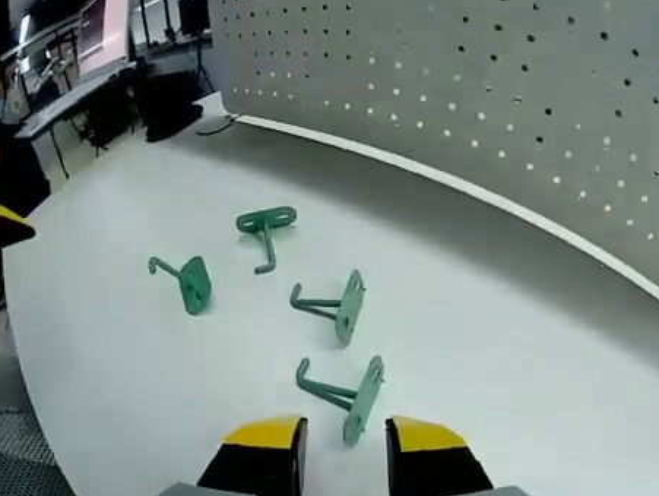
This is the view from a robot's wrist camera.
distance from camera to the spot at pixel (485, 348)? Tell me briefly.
15.5 cm.
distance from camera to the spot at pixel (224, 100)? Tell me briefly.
39.3 cm.
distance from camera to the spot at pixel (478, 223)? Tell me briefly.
23.1 cm.
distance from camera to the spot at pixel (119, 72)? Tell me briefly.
42.7 cm.
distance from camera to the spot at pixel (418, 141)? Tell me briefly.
26.2 cm.
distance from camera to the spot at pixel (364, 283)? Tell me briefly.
19.4 cm.
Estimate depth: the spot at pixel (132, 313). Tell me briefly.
Looks like 18.1 cm.
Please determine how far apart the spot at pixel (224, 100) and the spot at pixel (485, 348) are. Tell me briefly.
Approximately 43.6 cm.
